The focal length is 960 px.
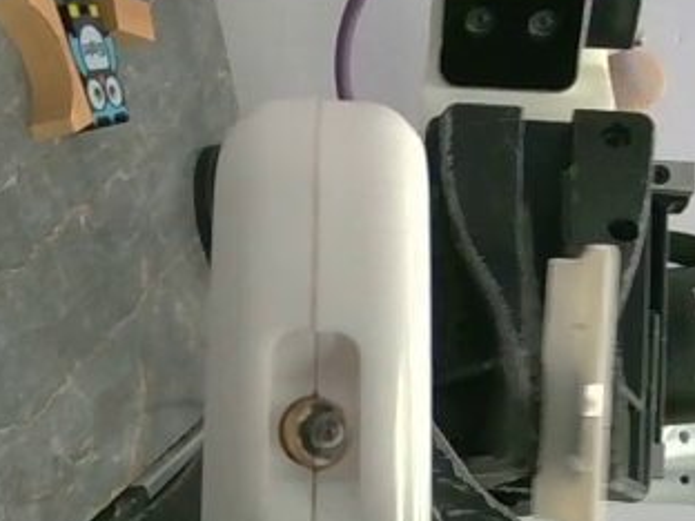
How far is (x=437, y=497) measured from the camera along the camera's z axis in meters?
0.101

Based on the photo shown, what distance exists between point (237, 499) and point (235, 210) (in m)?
0.021

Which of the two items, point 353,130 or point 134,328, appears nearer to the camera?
point 353,130

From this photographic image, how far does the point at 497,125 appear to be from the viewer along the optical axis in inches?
10.06

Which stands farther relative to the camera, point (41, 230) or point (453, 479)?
point (41, 230)

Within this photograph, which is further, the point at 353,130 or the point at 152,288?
the point at 152,288

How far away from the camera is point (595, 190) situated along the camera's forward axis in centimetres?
24.4

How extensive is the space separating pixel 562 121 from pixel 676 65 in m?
0.572

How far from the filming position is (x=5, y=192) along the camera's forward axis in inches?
18.55

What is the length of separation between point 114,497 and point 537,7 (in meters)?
0.367

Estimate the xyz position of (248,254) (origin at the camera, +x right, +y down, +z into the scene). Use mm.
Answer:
(-7, 0, 69)

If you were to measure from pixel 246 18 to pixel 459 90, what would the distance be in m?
0.618

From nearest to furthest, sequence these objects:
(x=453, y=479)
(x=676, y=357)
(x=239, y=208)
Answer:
1. (x=239, y=208)
2. (x=453, y=479)
3. (x=676, y=357)

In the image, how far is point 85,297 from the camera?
53.1cm

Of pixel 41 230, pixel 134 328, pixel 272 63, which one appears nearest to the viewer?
pixel 41 230

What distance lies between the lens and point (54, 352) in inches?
19.36

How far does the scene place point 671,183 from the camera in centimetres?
26.8

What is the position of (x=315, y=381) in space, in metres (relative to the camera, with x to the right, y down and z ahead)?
(-0.002, 0.008, 0.067)

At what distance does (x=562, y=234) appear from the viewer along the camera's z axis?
23.7 centimetres

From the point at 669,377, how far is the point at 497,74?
0.389ft

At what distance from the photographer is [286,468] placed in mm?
65

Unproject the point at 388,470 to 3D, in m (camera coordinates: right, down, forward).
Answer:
(0.003, 0.015, 0.066)
